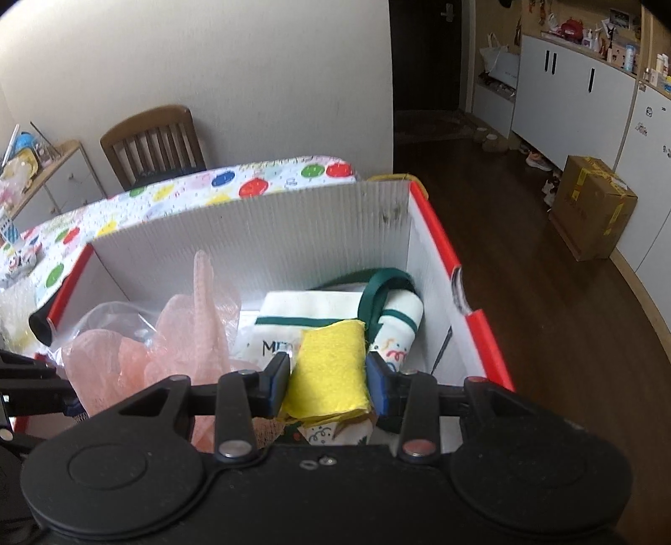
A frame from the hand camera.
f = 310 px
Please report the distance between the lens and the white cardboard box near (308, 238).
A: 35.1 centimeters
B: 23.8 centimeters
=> B
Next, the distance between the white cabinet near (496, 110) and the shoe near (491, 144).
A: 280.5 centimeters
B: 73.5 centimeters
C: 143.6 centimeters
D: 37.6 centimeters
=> D
